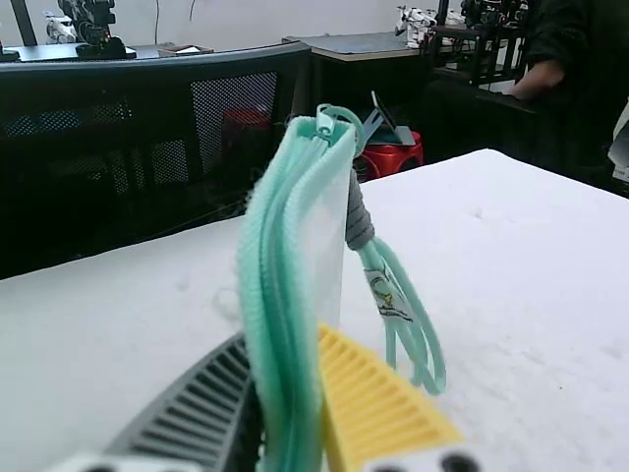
Query: Taking 110 cm as the threshold, is the surface at (149, 88) beyond it from the camera? Format: JSON
Result: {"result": false}
Query: From the camera's point of view, which is nearer: the surface at (428, 200) or the surface at (606, 390)? Format: JSON
Result: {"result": "surface at (606, 390)"}
Query: Camera-to-surface at (283, 453) range? [cm] Format: JSON
Result: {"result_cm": 11.0}
Query: Between the surface at (515, 260) and the surface at (579, 200), what's closest to the camera? Format: JSON
Result: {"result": "surface at (515, 260)"}
